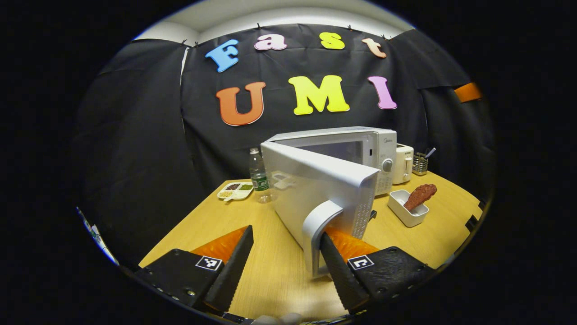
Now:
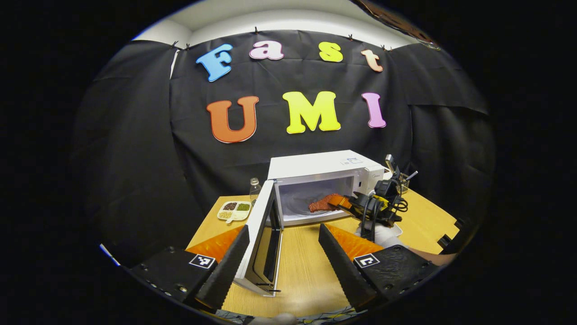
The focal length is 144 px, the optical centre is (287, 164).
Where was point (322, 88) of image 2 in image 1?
[327, 73]
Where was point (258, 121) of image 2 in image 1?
[266, 104]
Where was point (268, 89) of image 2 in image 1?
[274, 75]
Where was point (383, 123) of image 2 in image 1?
[394, 105]
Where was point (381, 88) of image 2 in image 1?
[387, 72]
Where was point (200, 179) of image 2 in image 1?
[208, 163]
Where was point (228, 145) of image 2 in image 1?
[236, 128]
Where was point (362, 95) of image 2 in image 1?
[368, 78]
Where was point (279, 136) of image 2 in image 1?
[287, 118]
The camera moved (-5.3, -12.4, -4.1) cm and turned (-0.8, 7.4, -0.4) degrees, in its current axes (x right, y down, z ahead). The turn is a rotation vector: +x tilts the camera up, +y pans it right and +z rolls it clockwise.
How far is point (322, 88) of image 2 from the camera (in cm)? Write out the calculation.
In image 1: (327, 73)
Lens distortion: too large to triangulate
Depth ≈ 77.0 cm
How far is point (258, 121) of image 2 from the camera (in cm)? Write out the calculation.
In image 1: (266, 104)
Lens distortion: too large to triangulate
Depth ≈ 76.2 cm
